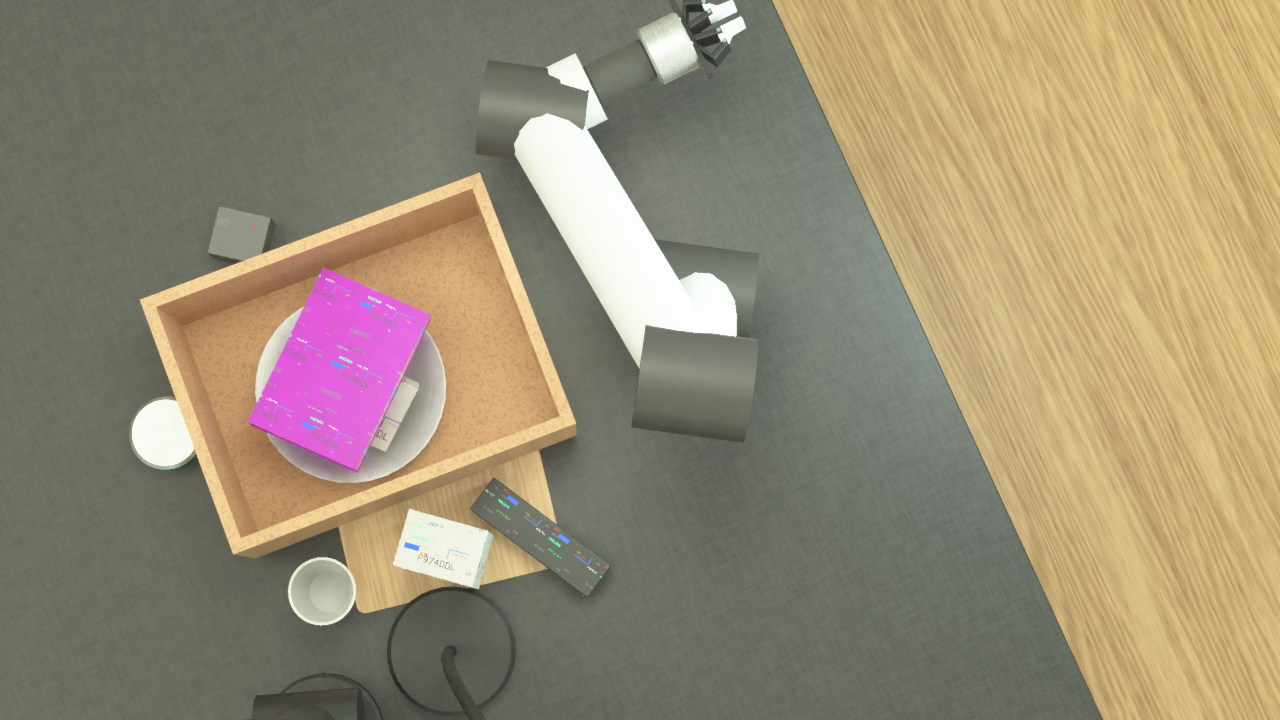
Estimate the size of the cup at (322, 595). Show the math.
True size ≈ 7.7 cm
Edges: (322, 557), (322, 624)
Size in pixels = 624 - 557 = 67 px
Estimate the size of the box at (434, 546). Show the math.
True size ≈ 9.6 cm
Edges: (401, 537), (486, 561)
Size in pixels = √((486 - 401)² + (561 - 537)²) = 88 px
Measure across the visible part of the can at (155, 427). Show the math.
True size ≈ 8.4 cm
Edges: (146, 402), (171, 470)
Size in pixels = √((171 - 146)² + (470 - 402)²) = 72 px
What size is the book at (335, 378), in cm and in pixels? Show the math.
True size ≈ 19.7 cm
Edges: (302, 448), (377, 291)
Size in pixels = √((377 - 302)² + (448 - 291)²) = 174 px
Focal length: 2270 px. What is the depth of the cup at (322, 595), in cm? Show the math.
Distance = focal length · true size / size in pixels = 2270 · 7.7 / 67 = 260.9 cm
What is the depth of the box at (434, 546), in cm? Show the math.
Distance = focal length · true size / size in pixels = 2270 · 9.6 / 88 = 247.6 cm
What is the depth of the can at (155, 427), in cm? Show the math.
Distance = focal length · true size / size in pixels = 2270 · 8.4 / 72 = 264.8 cm
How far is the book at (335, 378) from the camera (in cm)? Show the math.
Distance = focal length · true size / size in pixels = 2270 · 19.7 / 174 = 257.0 cm
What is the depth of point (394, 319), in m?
2.564
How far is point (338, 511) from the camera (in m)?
2.483
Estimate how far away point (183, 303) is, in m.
2.542
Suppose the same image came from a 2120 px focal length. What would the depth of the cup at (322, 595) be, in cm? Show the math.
Distance = focal length · true size / size in pixels = 2120 · 7.7 / 67 = 243.6 cm
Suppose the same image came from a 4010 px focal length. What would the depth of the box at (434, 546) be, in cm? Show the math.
Distance = focal length · true size / size in pixels = 4010 · 9.6 / 88 = 437.5 cm
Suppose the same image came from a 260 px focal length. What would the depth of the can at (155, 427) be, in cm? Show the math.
Distance = focal length · true size / size in pixels = 260 · 8.4 / 72 = 30.3 cm
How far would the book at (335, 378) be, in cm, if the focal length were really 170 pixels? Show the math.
Distance = focal length · true size / size in pixels = 170 · 19.7 / 174 = 19.2 cm
